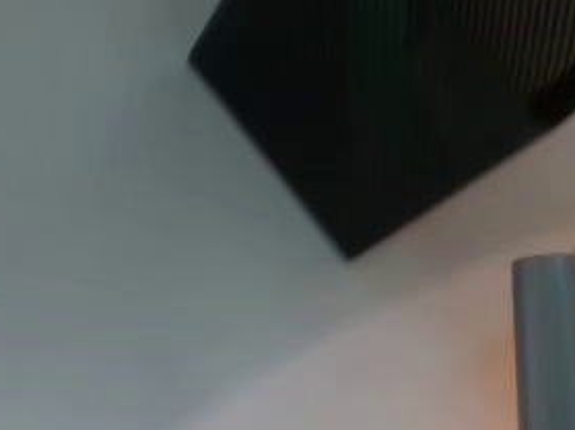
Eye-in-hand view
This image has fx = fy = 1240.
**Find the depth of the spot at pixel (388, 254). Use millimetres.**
340 millimetres.

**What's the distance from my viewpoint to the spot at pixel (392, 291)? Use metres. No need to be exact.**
The camera is 0.34 metres from the spot at pixel (392, 291).

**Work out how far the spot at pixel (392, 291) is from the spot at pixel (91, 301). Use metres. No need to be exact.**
They're about 0.08 metres apart.

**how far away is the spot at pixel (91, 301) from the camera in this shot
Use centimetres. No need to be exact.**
Maybe 31 centimetres.

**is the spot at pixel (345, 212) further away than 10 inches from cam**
yes

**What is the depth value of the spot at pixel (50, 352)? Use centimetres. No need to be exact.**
Roughly 31 centimetres.

